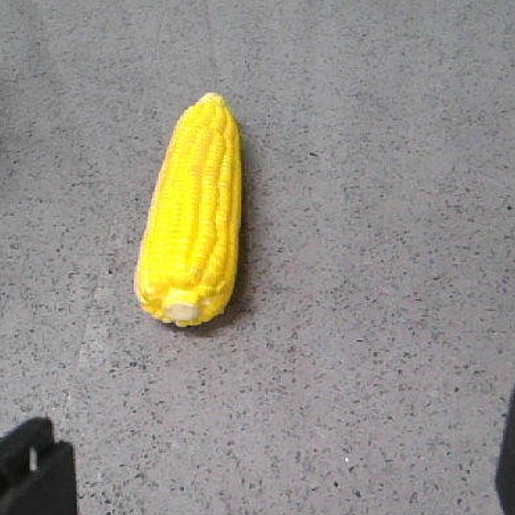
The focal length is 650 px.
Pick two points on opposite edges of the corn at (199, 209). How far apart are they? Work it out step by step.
Actual size ≈ 4.9 cm
Endpoints: (151, 201), (239, 217)
Size in pixels = √((239 - 151)² + (217 - 201)²) = 89 px
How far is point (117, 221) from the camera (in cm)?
39.9
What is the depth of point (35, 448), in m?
0.10
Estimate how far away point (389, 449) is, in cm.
29.2
